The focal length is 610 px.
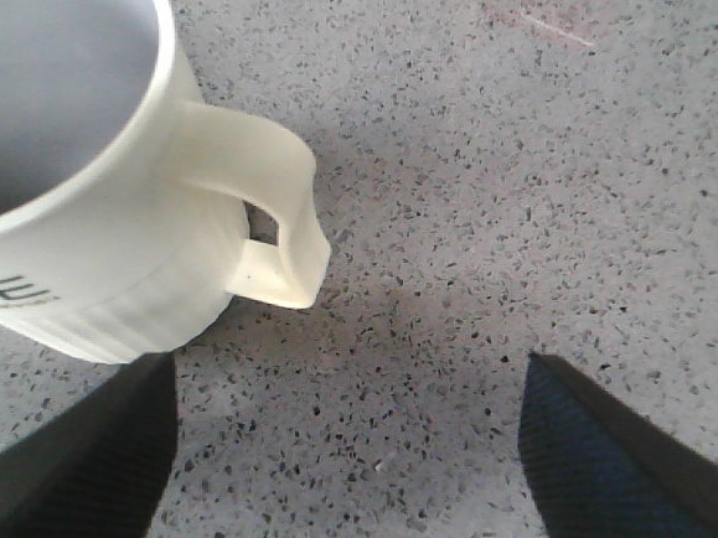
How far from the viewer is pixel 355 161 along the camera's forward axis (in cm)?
21.5

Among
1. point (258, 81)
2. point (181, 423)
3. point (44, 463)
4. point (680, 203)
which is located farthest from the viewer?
point (258, 81)

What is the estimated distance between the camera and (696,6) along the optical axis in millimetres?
236

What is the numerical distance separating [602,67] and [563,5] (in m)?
0.03

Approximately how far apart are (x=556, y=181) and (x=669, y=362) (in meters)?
0.07

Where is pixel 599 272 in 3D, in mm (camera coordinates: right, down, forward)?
(77, 1, 197)

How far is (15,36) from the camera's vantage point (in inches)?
6.30

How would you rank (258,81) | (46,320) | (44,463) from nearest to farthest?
(44,463)
(46,320)
(258,81)

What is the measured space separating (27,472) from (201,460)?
0.10 meters

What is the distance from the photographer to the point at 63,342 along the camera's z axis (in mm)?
164

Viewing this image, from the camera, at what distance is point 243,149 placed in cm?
12.0

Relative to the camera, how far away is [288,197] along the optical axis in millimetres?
123

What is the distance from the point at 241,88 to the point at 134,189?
0.12 meters

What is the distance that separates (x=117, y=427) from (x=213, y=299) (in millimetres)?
96

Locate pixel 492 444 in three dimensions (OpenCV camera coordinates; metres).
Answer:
(0.038, 0.050, 0.178)

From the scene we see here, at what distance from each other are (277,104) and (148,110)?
11.9cm

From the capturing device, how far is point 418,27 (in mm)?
237

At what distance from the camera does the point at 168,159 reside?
120mm

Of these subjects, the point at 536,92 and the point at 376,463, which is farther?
the point at 536,92

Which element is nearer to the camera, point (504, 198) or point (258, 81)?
point (504, 198)

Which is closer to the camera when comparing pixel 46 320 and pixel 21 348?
pixel 46 320

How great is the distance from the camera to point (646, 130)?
8.52 inches

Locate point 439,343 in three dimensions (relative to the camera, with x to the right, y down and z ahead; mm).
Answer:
(25, 23, 190)
